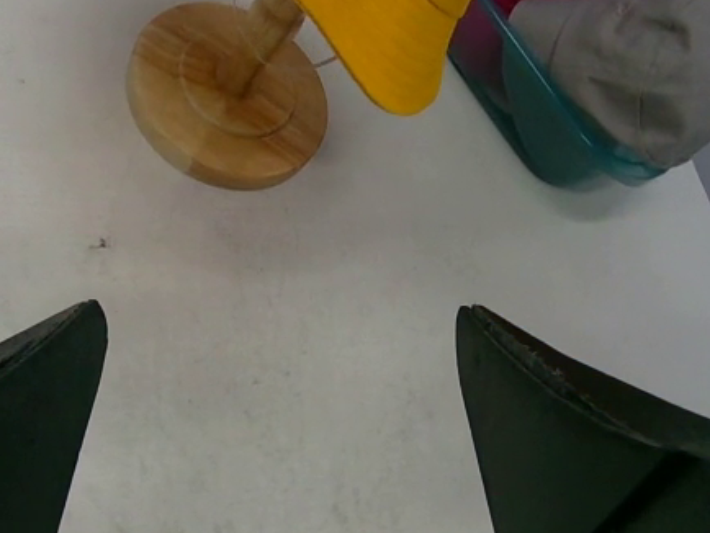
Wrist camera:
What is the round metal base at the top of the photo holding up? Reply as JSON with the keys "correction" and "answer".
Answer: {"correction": "The round base is wooden, not metal.", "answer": "a wooden post"}
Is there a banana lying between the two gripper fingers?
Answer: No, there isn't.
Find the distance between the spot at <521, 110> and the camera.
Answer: roughly 60.4 centimeters
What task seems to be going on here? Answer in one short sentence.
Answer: The gripper, open and empty, may be sorting caps between a wooden stand and a bin, though the photo doesn't make the task certain.
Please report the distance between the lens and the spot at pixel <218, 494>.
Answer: roughly 38.2 centimeters
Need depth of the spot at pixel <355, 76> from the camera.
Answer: roughly 27.2 centimeters
